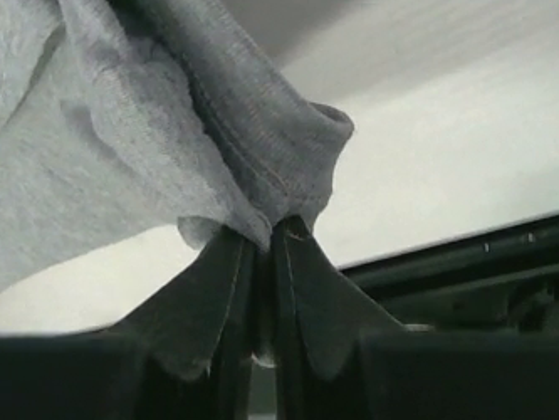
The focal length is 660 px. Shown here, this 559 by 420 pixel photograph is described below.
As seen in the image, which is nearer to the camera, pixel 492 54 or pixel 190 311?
pixel 190 311

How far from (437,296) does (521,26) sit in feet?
0.432

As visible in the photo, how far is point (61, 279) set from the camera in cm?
35.9

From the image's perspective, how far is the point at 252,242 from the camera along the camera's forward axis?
0.128 m

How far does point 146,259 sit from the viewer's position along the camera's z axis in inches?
12.35

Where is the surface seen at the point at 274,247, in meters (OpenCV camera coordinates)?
(-0.001, 0.007, 0.123)

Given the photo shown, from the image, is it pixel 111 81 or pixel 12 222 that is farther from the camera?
pixel 12 222

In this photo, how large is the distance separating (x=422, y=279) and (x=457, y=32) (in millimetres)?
126

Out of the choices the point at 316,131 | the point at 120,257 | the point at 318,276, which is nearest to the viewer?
the point at 318,276

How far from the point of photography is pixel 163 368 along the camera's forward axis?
41mm

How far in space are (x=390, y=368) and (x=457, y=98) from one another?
0.535 feet

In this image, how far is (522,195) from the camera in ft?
0.716

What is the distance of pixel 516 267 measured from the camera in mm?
244

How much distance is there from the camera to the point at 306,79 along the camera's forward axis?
0.628 feet

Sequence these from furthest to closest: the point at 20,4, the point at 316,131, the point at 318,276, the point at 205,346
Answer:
the point at 20,4, the point at 316,131, the point at 318,276, the point at 205,346

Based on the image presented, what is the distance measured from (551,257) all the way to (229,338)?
0.614ft

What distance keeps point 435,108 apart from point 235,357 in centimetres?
13.1

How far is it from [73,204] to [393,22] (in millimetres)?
146

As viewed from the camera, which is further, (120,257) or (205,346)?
(120,257)

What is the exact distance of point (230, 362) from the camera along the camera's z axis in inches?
3.02

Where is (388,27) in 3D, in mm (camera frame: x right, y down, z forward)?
(29, -48, 169)

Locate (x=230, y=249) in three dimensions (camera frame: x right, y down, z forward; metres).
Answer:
(-0.008, 0.006, 0.112)

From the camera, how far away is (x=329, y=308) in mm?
88
